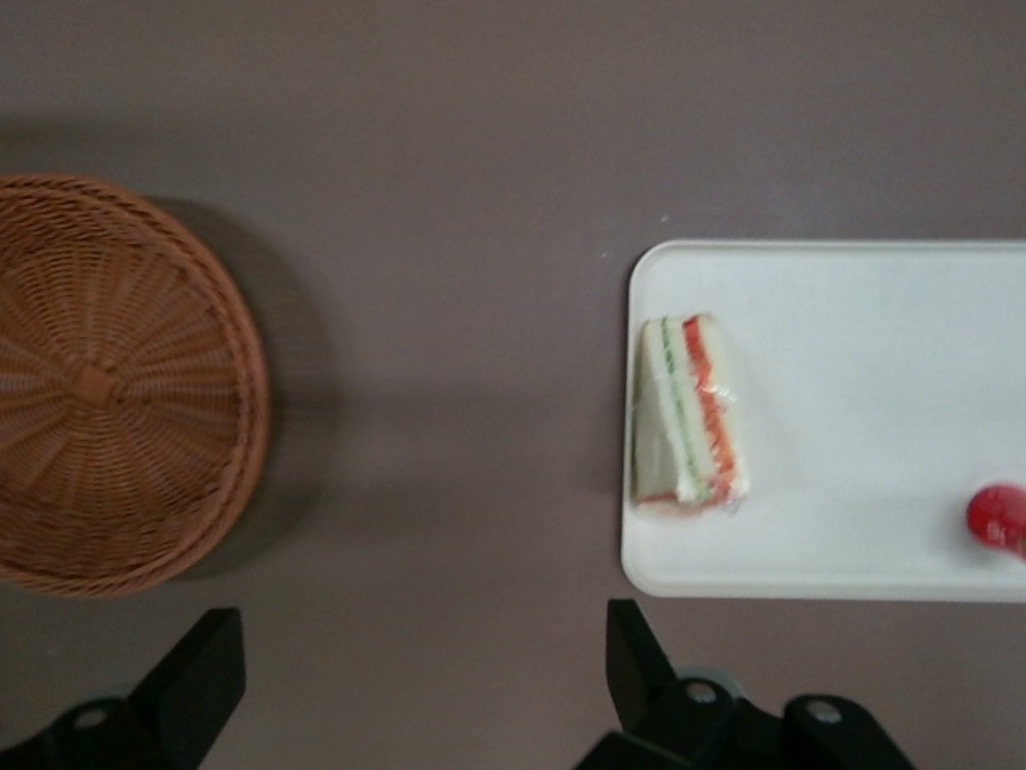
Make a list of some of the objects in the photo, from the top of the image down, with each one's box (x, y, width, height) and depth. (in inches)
brown wicker basket: [0, 176, 269, 421]; 18.3 in
white rectangular tray: [622, 242, 404, 360]; 17.9 in

